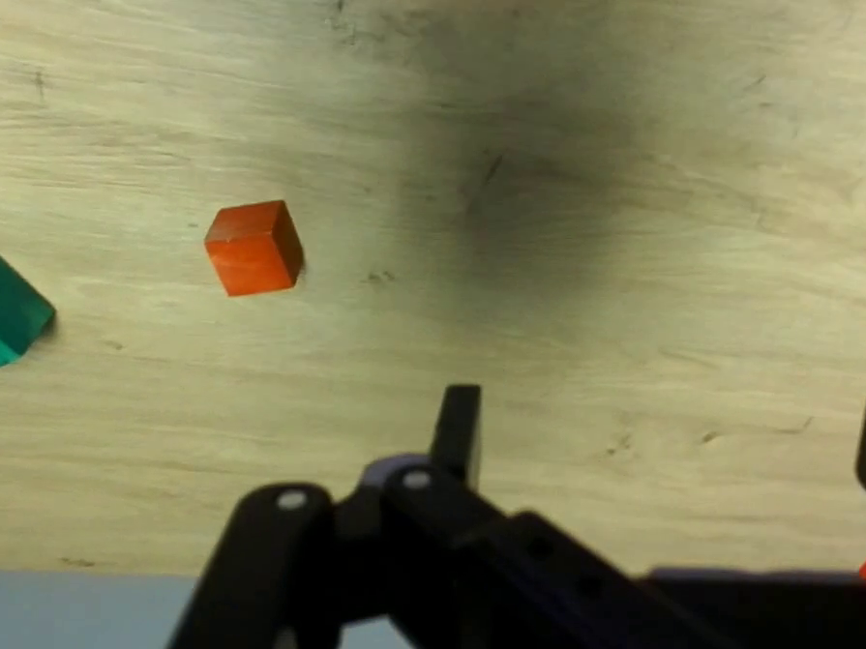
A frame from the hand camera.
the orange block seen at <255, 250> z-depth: 0.392 m
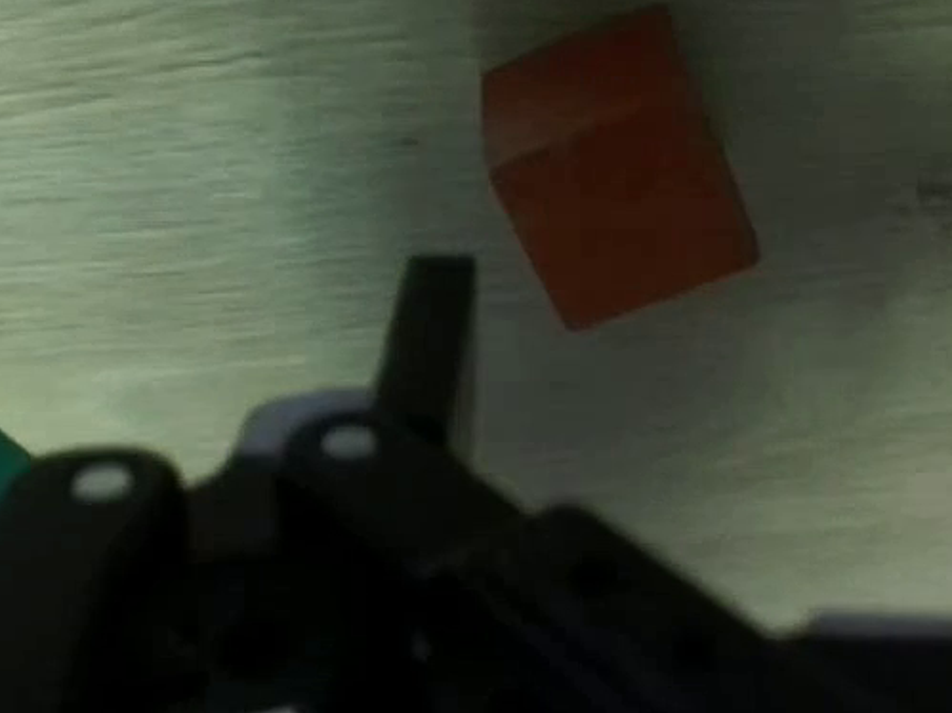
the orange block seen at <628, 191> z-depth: 0.243 m
